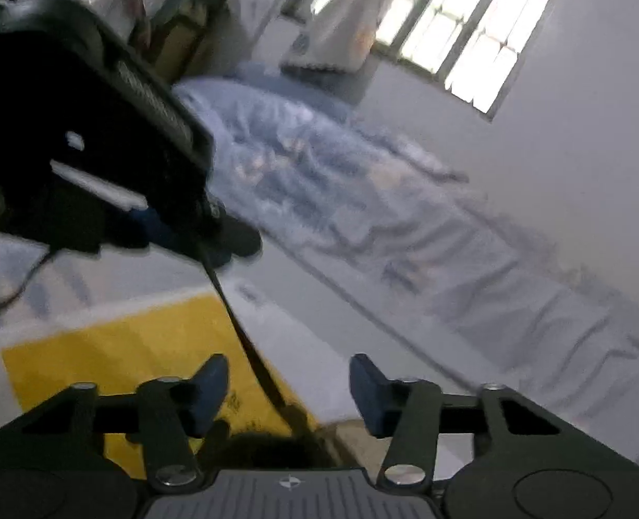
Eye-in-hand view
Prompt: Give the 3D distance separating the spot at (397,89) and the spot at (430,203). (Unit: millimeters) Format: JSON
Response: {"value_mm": 658}

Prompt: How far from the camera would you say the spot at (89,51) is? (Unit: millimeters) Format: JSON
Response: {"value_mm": 72}

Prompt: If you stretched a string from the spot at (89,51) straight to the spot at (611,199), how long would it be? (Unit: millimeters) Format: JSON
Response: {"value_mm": 1459}

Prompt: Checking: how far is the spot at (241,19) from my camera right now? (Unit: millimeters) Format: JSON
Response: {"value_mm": 1437}

